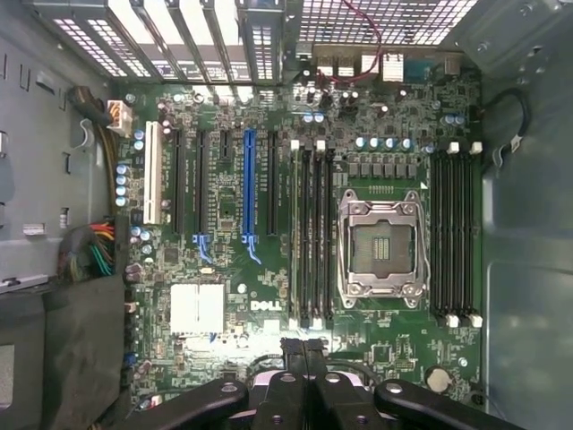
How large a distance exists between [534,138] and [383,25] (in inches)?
5.44

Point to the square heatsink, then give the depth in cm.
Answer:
[198,309], 29.8 cm

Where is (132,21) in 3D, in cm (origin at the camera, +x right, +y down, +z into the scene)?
(-9.7, -12.4, 21.9)

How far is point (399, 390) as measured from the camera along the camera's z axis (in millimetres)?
101

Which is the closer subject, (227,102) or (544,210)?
(544,210)

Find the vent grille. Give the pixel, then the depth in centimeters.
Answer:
(385, 18), 24.6 centimeters

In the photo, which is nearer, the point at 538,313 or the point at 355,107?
the point at 538,313

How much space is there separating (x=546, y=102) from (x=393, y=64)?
114 mm

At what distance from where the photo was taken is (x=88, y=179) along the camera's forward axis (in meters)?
0.28

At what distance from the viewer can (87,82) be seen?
10.72 inches

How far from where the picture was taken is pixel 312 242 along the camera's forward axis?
0.31m

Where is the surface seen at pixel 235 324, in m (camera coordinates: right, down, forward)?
(-0.044, 0.092, 0.308)

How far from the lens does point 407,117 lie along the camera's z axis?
31.8 cm

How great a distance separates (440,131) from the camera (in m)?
0.32

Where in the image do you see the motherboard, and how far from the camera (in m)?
[269,225], 0.309 m

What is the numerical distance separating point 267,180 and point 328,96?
8.8 cm

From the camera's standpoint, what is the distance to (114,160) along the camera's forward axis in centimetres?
30.6

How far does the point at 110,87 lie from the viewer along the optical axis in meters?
0.31

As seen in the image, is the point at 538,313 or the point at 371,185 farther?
the point at 371,185

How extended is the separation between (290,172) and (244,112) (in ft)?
0.22
